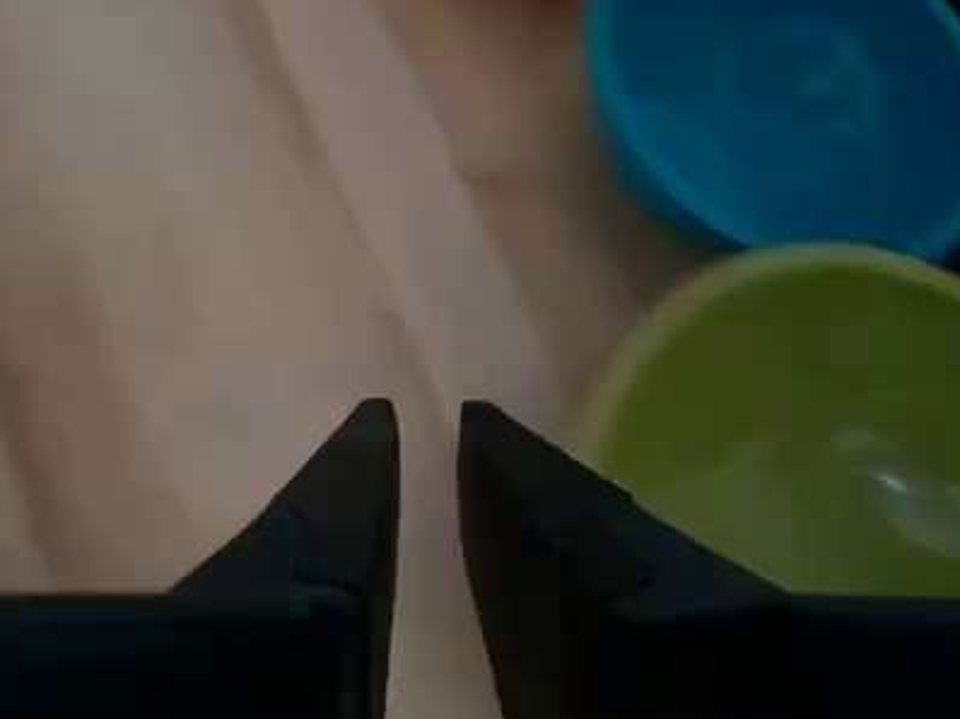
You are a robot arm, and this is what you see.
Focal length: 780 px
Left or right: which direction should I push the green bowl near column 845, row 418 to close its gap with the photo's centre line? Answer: left
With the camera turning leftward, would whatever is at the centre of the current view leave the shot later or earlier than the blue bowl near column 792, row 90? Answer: later
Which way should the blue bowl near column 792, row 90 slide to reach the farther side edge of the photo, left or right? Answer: left
